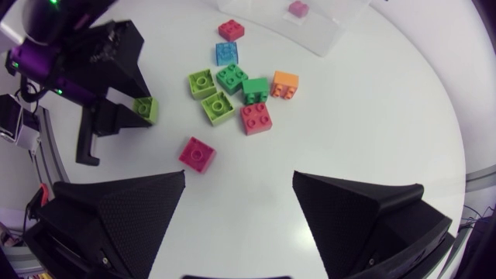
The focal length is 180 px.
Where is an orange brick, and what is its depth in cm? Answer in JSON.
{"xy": [284, 84], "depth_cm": 20.9}
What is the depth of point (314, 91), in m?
0.243
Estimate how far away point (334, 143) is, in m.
0.220
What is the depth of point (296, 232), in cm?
18.6
